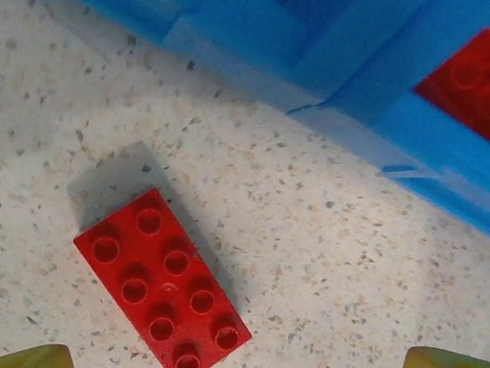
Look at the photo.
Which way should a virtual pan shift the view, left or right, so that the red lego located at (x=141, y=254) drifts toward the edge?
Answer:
Right
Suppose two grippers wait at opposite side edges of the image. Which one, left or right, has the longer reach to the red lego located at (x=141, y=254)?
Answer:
Right
